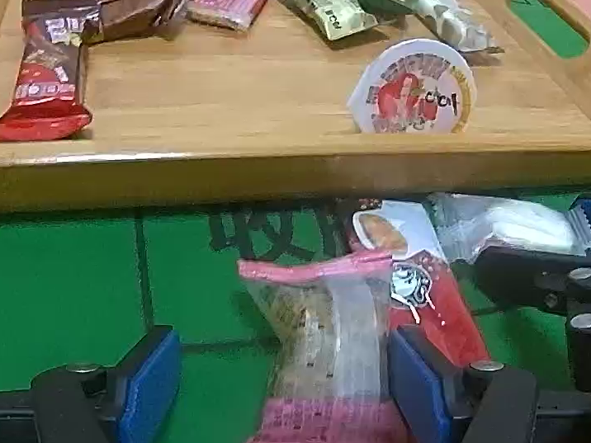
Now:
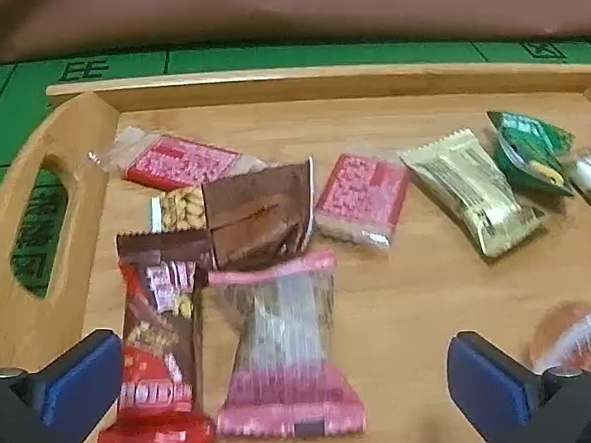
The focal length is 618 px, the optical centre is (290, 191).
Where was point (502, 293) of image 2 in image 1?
[340, 66]
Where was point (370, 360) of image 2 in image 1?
[225, 95]
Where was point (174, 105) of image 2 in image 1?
out of view
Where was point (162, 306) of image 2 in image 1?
[56, 40]
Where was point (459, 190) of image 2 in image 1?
out of view
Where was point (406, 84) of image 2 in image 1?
out of view
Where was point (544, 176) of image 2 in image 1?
out of view
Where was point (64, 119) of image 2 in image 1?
out of view
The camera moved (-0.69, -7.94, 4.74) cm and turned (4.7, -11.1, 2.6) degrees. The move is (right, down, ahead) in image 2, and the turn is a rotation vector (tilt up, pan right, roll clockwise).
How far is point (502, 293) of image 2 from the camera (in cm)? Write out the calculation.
Same point in image 1: (340, 66)
Lens distortion: too large to triangulate
Estimated depth ≈ 24.0 cm
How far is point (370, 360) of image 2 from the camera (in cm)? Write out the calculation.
Same point in image 1: (225, 95)
Lens distortion: small
Corrected for the turn = (225, 95) rotated by (-4.7, 11.1, -2.6) degrees = (342, 147)
Parallax in y = 147 − 360 = -213 px
Pixels from centre = 147 − 191 = -44 px
Depth = (focal length × move down − pixels from centre × move ahead) ÷ parallax = (618 × (-7.94) − (-44) × 4.74) ÷ (-213) = (-4906.92 − (-208.56)) ÷ (-213) = -4698.36 ÷ (-213) = 22.1 cm
